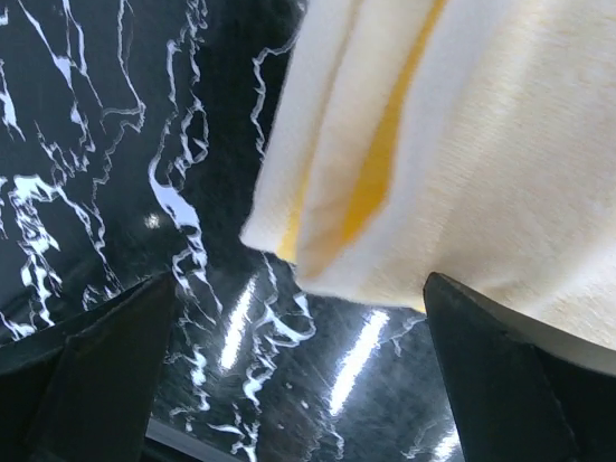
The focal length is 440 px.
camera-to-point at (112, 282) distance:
9.2 inches
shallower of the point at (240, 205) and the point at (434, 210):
the point at (434, 210)
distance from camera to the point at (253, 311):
8.4 inches
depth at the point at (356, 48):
4.7 inches
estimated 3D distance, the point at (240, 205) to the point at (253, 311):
2.3 inches
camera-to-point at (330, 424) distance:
9.6 inches
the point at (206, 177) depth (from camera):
7.1 inches
